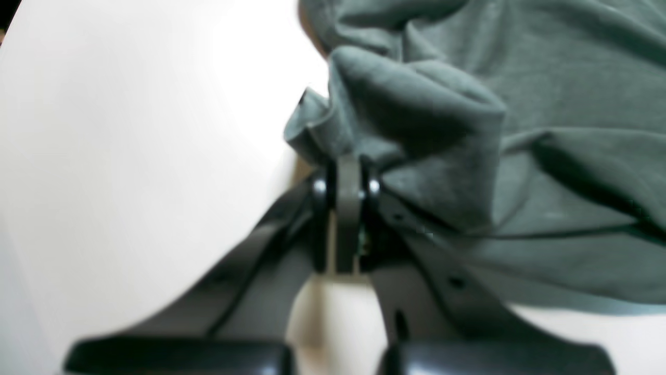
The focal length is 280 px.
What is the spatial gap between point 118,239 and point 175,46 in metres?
0.13

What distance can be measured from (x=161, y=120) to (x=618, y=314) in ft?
1.00

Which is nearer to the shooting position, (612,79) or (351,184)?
(351,184)

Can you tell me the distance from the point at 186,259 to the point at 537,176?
0.688 feet

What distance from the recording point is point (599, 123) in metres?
0.17

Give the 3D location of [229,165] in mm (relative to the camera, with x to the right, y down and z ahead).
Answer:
(-68, -16, 176)

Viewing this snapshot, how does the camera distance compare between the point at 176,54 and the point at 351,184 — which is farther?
the point at 176,54

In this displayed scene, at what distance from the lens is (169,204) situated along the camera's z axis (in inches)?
6.73

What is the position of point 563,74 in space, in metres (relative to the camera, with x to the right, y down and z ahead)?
(0.141, -0.073, 0.175)

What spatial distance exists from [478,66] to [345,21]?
86 millimetres

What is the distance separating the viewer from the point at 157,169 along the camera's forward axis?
0.17m

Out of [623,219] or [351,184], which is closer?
[351,184]

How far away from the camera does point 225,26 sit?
0.19 m

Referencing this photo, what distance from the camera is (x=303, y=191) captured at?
0.10 m

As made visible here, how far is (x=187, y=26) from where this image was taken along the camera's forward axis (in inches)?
7.58

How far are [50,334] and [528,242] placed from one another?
0.895ft

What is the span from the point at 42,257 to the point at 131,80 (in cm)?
12.1

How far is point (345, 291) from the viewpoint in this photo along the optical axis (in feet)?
0.54

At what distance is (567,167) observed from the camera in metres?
0.16

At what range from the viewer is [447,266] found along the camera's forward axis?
2.66 inches

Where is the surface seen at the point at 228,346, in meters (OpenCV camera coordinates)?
(-0.015, 0.021, 0.039)
